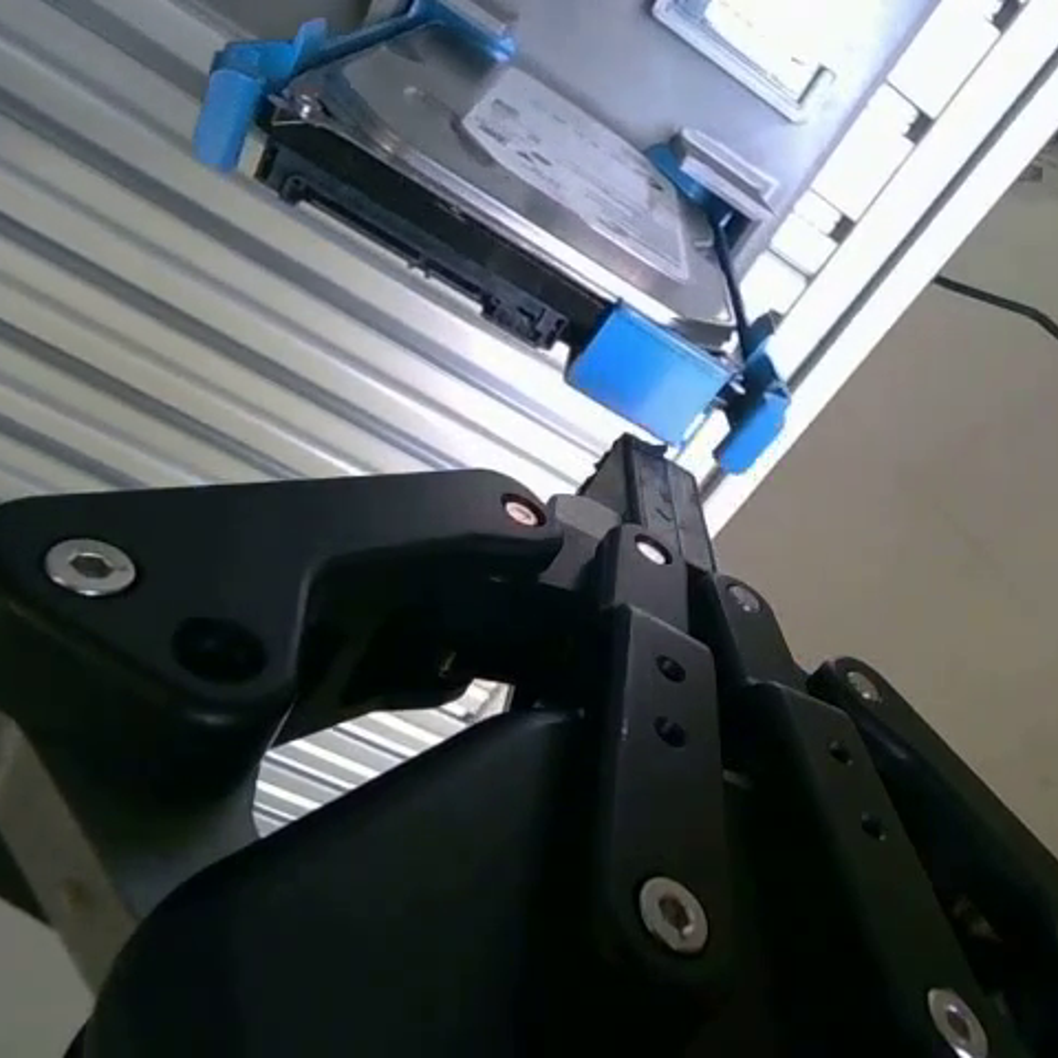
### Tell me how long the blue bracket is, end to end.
27 mm

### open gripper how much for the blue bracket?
18 mm

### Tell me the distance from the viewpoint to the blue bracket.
165 mm

